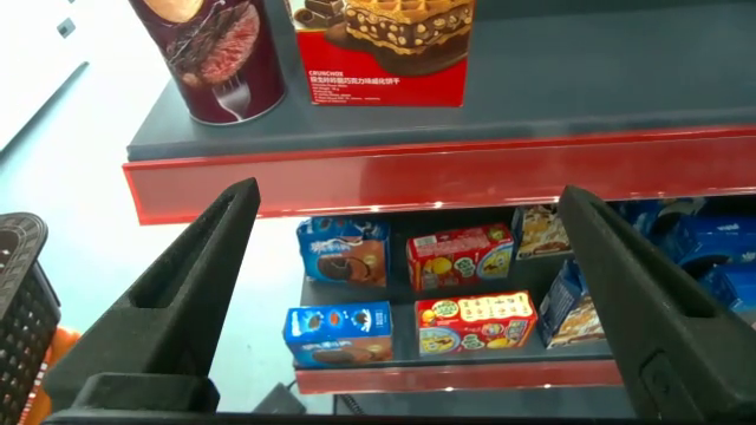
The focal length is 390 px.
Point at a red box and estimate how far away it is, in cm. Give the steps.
Position in the image: (461, 253)
Edge pixels: (409, 265), (511, 249)
Apparent size = sqrt((511 - 409)**2 + (265 - 249)**2) = 103 px
True size ~ 14.1 cm
Distance from the camera = focal length * true size / apparent size = 390 * 14.1 / 103 = 53.4 cm
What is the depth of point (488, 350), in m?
0.50
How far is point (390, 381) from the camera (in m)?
0.52
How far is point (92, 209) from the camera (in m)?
1.51
